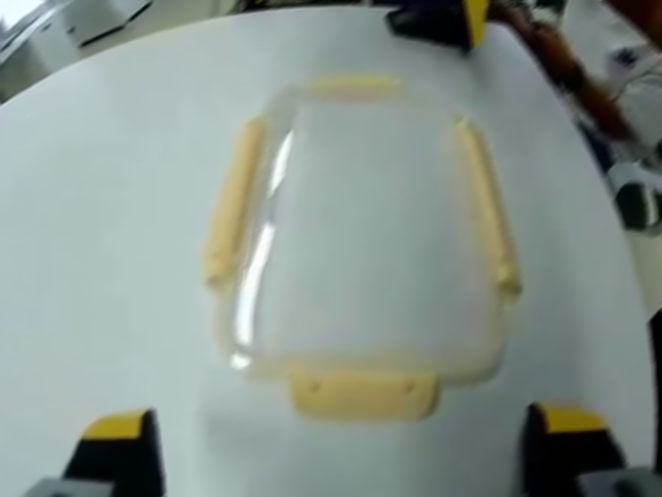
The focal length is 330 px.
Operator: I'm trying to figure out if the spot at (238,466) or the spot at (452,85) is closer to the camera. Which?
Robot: the spot at (238,466)
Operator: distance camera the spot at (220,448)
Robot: 12.6 cm
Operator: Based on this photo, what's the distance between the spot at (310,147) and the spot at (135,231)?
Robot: 12.8 cm
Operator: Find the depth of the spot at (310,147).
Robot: 20.6 cm
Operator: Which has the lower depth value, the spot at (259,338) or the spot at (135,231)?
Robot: the spot at (259,338)
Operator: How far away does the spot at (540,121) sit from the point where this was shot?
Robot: 22.0 cm
